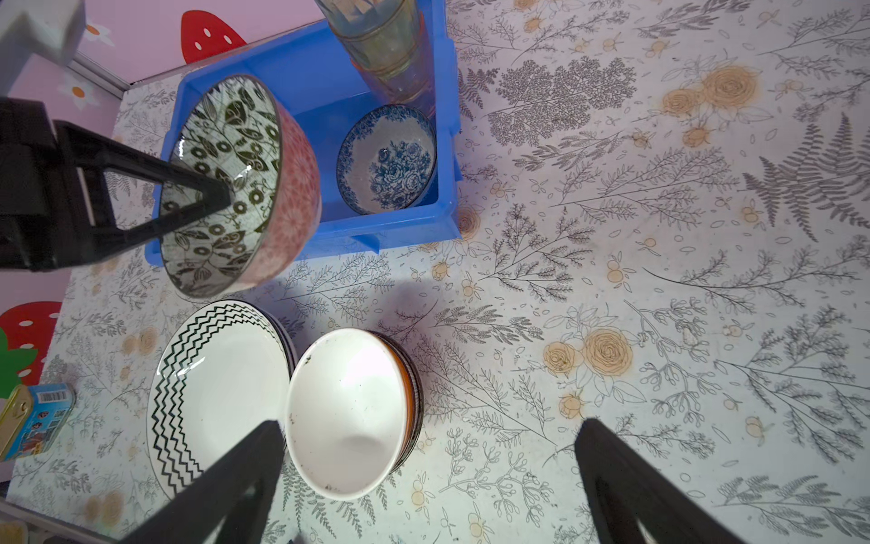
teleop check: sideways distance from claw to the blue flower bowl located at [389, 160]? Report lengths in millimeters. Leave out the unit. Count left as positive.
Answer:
+44
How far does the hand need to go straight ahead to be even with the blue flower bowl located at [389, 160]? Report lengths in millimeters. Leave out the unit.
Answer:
318
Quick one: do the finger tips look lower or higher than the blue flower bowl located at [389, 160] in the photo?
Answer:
lower
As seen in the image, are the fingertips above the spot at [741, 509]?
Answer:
yes
